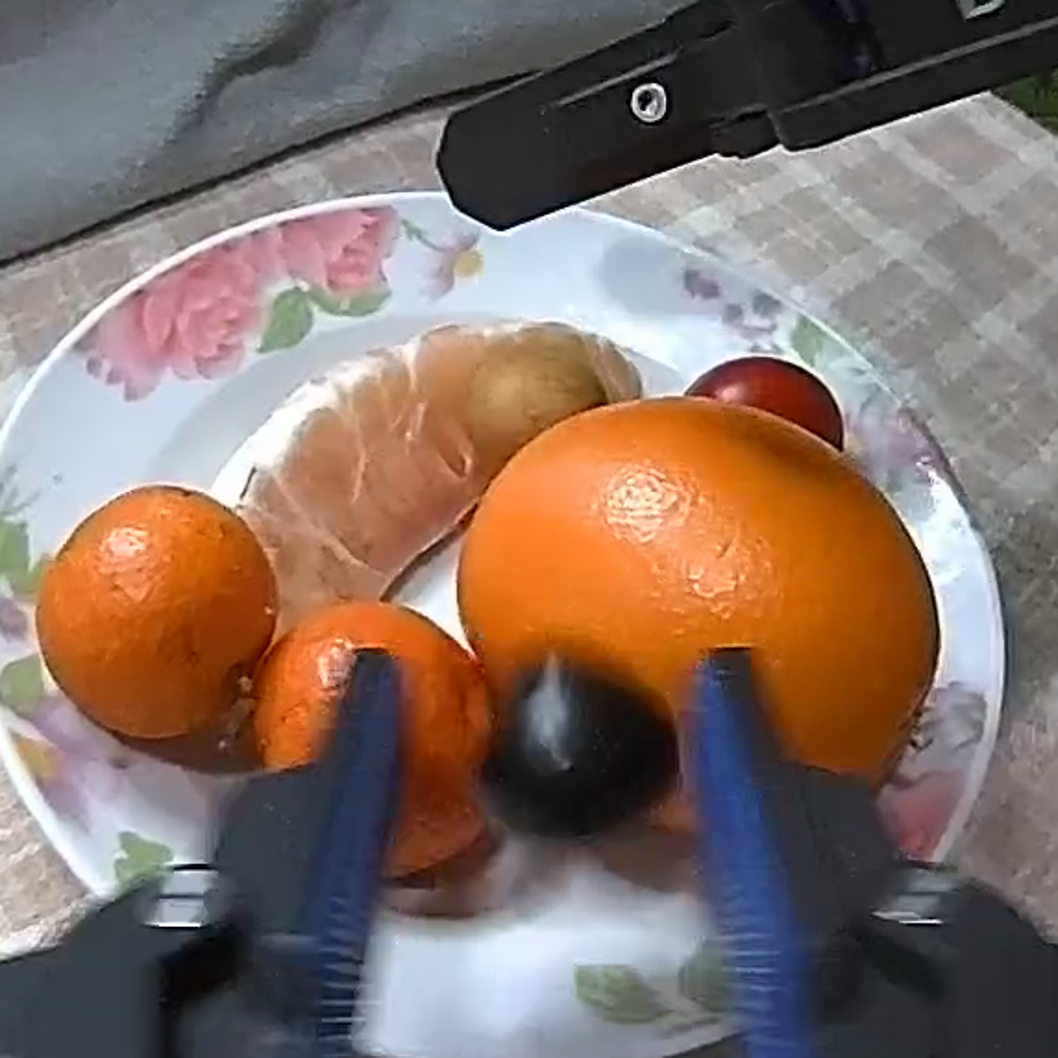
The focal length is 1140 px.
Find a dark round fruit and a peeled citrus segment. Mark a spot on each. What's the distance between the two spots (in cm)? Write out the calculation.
Dark round fruit: at (578, 750), depth ≈ 12.7 cm
Peeled citrus segment: at (363, 467), depth ≈ 20.1 cm
Offset in the image plane ≈ 4.6 cm
Depth offset = 20.1 - 12.7 = 7.4 cm
Total distance = √(offset in the image plane² + depth offset²) = √(4.6² + 7.4²) = 8.7 cm
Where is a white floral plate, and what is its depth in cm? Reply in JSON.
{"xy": [568, 959], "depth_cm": 14.7}
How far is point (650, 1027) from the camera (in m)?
0.133
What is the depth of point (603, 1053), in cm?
12.9
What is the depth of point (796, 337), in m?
0.237
